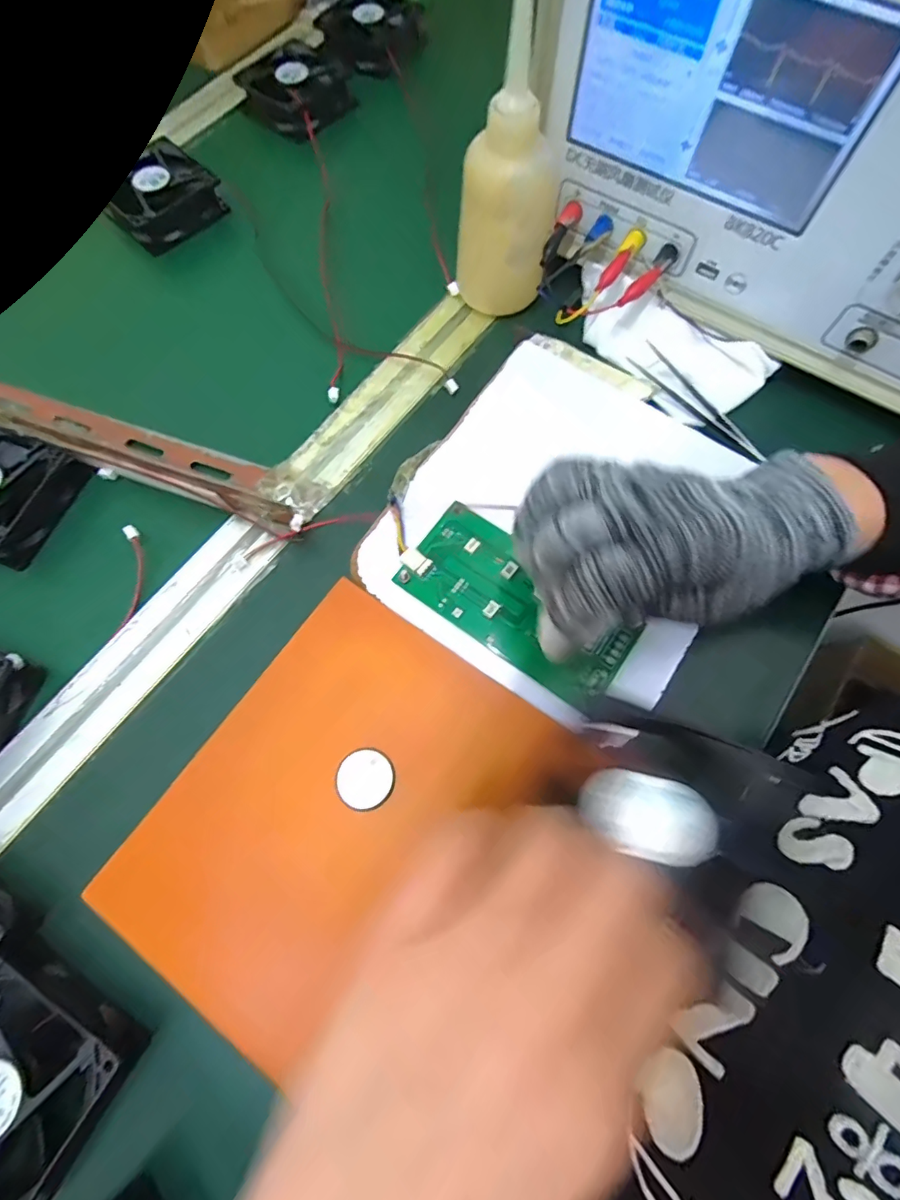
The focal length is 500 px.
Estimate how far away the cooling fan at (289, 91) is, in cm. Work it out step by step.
Endpoints: (253, 119), (340, 64)
Real span ≈ 9.4 cm
Span in pixels = √((340 − 253)² + (119 − 64)²) = 103 px
Distance from the camera = focal length × real span ÷ span in pixels = 500 × 9.4 ÷ 103 = 45.6 cm
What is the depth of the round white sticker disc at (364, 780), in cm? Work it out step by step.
Endpoints: (364, 748), (364, 812)
Real span ≈ 3.3 cm
Span in pixels = 812 − 748 = 64 px
Distance from the camera = focal length × real span ÷ span in pixels = 500 × 3.3 ÷ 64 = 25.8 cm
